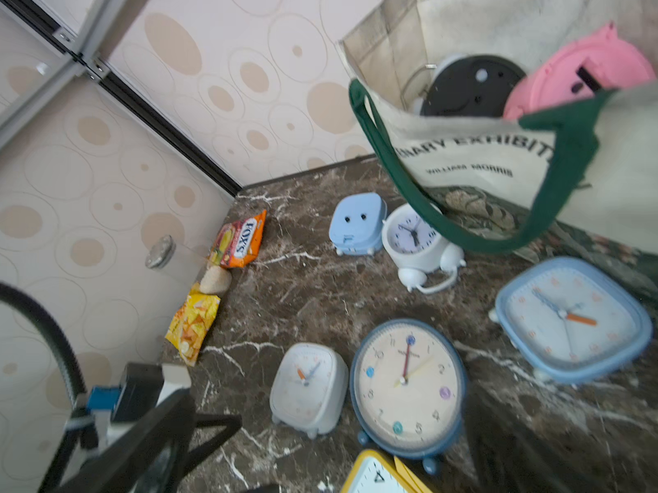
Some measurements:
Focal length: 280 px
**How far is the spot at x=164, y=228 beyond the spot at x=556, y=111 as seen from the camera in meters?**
0.580 metres

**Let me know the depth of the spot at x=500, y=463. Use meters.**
0.077 metres

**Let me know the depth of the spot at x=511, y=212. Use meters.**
0.285 metres

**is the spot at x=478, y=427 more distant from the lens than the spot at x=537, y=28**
no

